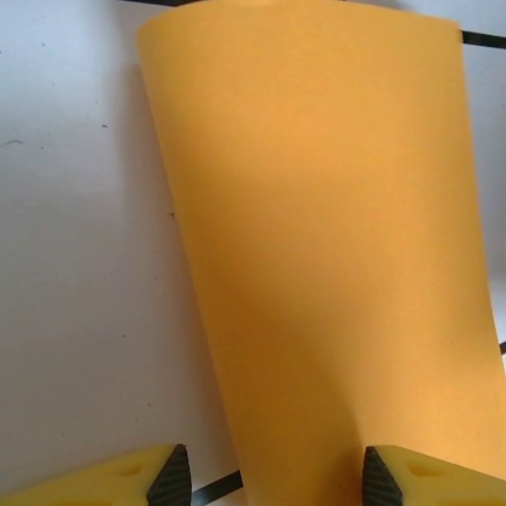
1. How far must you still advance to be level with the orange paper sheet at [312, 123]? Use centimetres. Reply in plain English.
Counting only the direction the gripper points, the orange paper sheet at [312, 123] is ahead of the jaw tips by 2.5 cm.
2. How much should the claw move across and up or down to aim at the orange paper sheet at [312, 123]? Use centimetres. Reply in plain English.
In the plane at right angles to the fingers, the tool must move to align with the orange paper sheet at [312, 123] by 0.7 cm to the right and 6.1 cm up.
